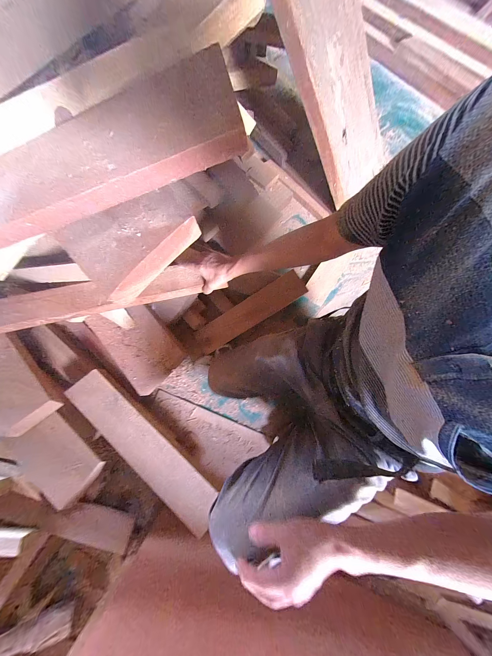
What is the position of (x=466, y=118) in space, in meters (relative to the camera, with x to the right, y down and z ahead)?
(0.187, -0.178, 0.179)

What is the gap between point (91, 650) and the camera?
0.376 meters

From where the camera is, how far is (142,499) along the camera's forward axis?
2.168ft

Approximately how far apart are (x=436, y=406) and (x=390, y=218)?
228 mm

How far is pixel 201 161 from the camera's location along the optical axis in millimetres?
287

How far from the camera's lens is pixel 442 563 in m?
0.266

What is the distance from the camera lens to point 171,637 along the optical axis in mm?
417

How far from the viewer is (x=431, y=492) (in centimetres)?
62.5

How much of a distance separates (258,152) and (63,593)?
1.721 meters

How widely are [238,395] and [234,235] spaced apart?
0.571 metres

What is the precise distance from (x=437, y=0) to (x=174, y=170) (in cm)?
238.5

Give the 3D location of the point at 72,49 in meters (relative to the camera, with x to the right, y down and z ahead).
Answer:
(-0.349, -0.562, 0.426)

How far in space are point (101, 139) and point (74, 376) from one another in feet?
2.208

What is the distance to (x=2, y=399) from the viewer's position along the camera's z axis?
0.528 metres

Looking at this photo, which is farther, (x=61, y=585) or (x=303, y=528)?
(x=61, y=585)

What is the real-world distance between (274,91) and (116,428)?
1.624m

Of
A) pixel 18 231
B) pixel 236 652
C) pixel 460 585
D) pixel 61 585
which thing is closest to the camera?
pixel 460 585

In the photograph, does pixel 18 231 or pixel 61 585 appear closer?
pixel 18 231

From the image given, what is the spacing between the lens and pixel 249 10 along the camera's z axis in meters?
0.394

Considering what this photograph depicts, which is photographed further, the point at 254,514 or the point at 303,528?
the point at 254,514

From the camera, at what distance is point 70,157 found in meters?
0.308

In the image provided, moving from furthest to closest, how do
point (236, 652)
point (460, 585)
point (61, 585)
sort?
point (61, 585), point (236, 652), point (460, 585)

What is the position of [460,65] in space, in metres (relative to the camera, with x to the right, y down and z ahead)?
(1.233, -1.510, 1.215)
